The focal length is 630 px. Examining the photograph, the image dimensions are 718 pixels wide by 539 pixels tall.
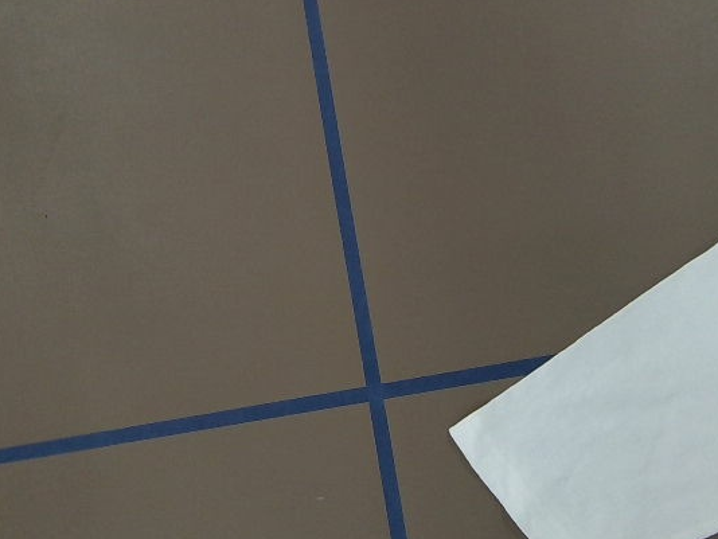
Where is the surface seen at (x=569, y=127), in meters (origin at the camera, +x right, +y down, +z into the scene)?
(0.141, -0.095, 0.415)

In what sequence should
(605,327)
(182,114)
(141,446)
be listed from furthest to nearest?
(182,114), (141,446), (605,327)

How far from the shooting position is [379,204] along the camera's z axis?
0.42 meters

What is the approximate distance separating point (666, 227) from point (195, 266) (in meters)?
0.31

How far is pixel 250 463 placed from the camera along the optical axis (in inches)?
16.14

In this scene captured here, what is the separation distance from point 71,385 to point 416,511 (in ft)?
0.81

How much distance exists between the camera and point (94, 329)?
436 millimetres

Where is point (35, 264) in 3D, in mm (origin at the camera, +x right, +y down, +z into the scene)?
(-228, -4, 449)

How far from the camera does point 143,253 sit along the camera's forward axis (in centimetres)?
44.0

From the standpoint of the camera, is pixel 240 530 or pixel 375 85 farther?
pixel 375 85

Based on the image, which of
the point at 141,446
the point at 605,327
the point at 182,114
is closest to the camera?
the point at 605,327

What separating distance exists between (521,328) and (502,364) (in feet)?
0.09

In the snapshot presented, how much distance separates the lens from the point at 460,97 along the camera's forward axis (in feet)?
1.40

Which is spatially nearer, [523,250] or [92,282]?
[523,250]

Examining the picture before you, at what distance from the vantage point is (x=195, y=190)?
44.2cm

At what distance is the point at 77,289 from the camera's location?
0.44 metres

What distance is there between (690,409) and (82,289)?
40.8 cm

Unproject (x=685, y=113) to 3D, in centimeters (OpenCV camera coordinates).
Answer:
(21.5, -10.3, 40.6)

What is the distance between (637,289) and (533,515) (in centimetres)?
15.7

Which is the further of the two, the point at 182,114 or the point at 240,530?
the point at 182,114

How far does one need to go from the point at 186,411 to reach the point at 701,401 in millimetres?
330

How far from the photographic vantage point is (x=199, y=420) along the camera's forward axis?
41.8 centimetres

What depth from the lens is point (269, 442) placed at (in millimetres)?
410
